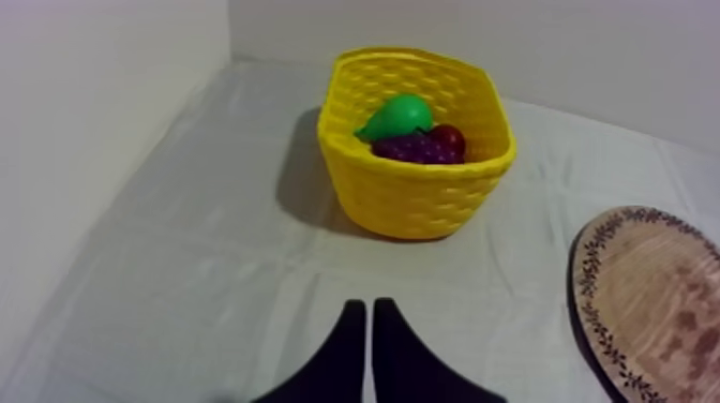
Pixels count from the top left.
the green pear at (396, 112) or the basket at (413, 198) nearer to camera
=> The basket.
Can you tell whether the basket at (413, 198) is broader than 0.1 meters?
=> Yes.
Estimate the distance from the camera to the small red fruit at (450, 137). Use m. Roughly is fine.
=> 0.47 meters.
